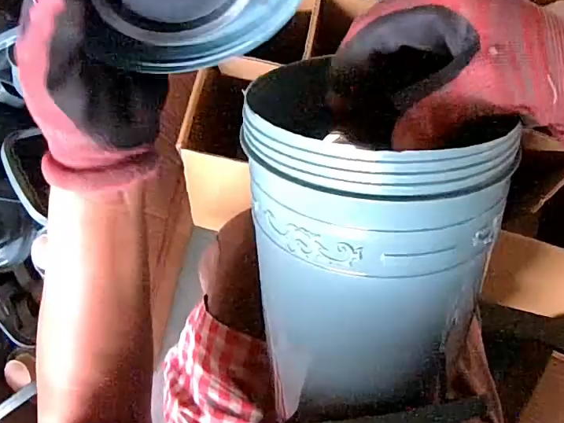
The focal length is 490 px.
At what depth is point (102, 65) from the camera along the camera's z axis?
211 millimetres

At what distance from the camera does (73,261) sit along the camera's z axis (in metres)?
0.250

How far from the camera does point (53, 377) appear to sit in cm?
26.1

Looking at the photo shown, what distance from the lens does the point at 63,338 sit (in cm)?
25.8

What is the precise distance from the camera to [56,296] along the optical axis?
0.852ft

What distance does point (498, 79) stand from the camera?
0.176 m

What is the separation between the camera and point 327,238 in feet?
0.635

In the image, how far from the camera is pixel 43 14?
0.597 ft

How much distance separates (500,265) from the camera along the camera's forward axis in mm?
556
